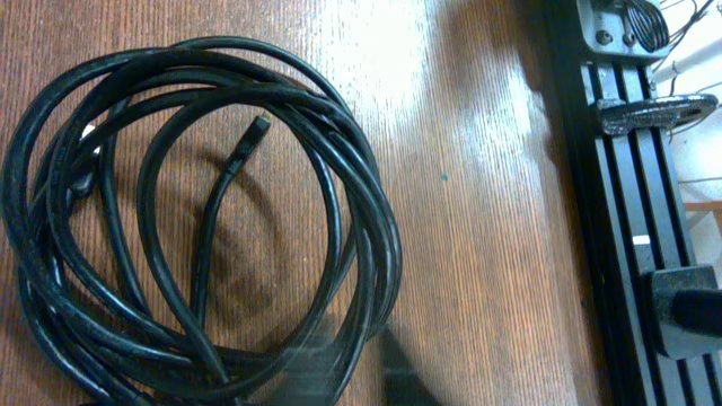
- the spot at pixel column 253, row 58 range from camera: 19 cm
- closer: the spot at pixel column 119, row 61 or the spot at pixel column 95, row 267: the spot at pixel column 119, row 61
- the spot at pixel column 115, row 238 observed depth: 15 cm
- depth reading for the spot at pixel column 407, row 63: 21 cm
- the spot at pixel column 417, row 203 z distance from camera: 20 cm
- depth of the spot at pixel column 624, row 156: 22 cm
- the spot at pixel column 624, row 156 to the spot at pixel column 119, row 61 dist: 26 cm
